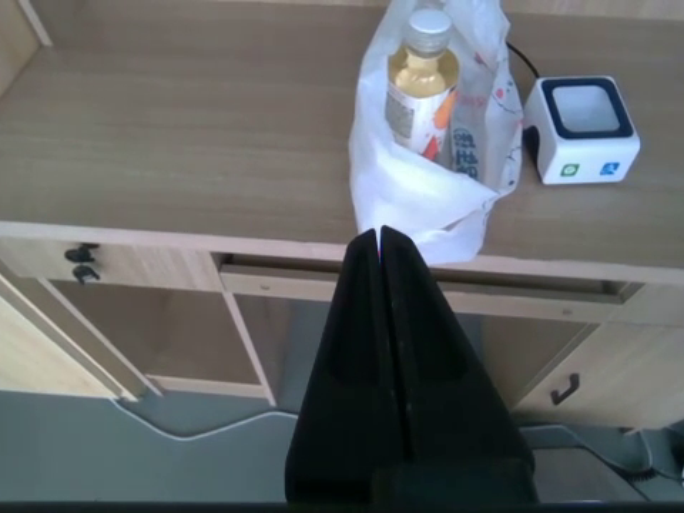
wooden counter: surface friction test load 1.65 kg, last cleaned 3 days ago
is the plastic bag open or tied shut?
it's open at the top, so you can see what's inside.
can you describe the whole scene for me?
a black gripper points toward a wooden counter that has a white plastic bag with a bottle in it and a small white device beside it. under the counter there are wooden compartments and a cabinet door with a dark handle. the floor is grey with some cables running along it.
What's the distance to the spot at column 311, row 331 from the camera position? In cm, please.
roughly 125.6 cm
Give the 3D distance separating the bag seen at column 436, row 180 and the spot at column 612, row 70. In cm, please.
roughly 46.4 cm
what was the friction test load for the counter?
1.65 kg
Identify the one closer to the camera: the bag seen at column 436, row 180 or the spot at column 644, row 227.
the bag seen at column 436, row 180
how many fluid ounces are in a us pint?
there are 16 us fluid ounces in a us pint.
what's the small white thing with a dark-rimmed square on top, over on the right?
looks like a payment code scanner
